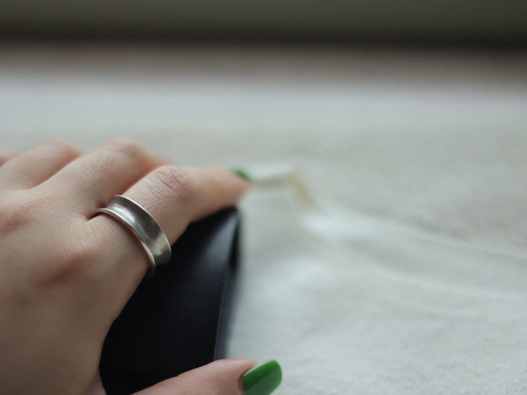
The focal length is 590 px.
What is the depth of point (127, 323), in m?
0.139
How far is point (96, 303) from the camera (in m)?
0.134
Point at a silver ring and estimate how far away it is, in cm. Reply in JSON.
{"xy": [140, 229], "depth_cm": 14.4}
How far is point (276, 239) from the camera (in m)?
0.189
